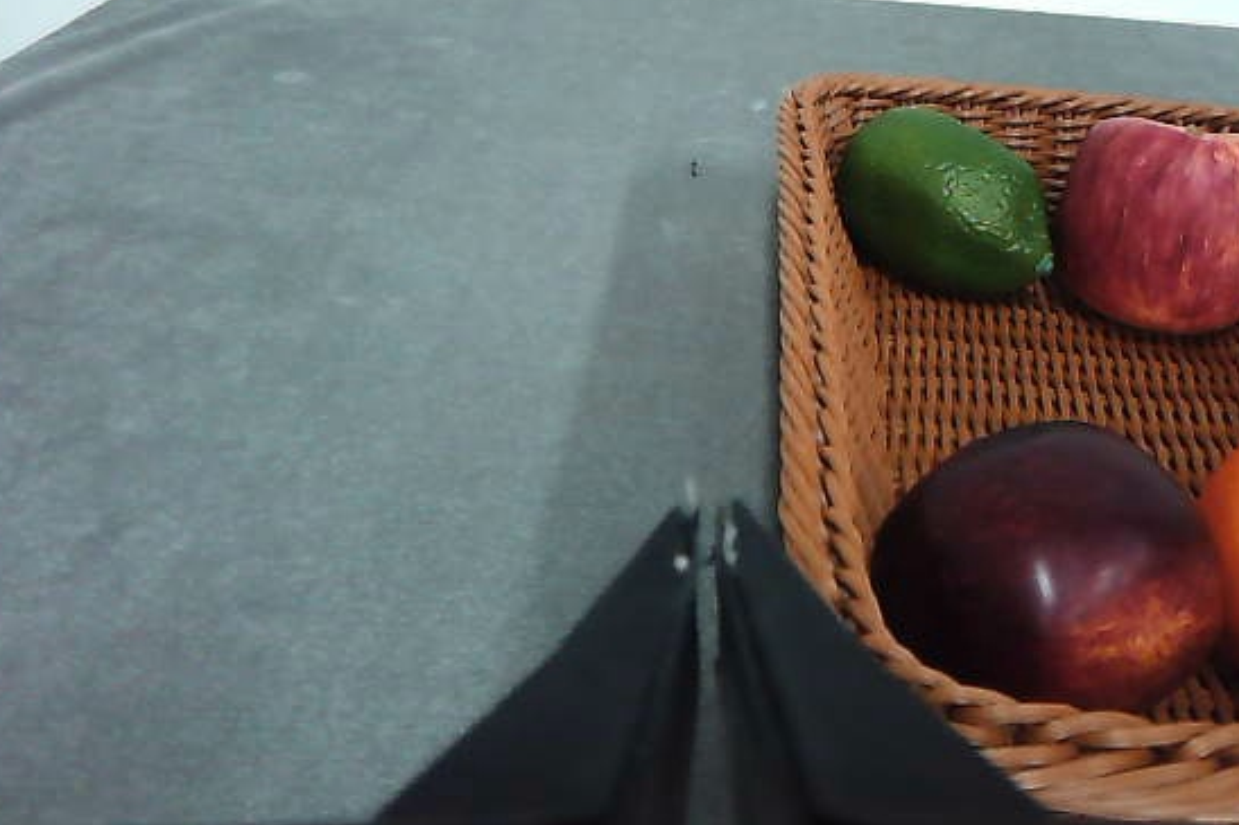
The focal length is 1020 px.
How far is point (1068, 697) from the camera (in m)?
0.192
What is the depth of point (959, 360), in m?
0.341
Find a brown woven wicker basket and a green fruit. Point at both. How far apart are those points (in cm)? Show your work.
Brown woven wicker basket: at (898, 374), depth ≈ 33.2 cm
Green fruit: at (943, 209), depth ≈ 34.6 cm
Offset in the image plane ≈ 5.7 cm
Depth offset = 34.6 − 33.2 = 1.4 cm
Total distance = √(offset in the image plane² + depth offset²) = √(5.7² + 1.4²) = 5.9 cm
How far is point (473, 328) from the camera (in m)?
0.356
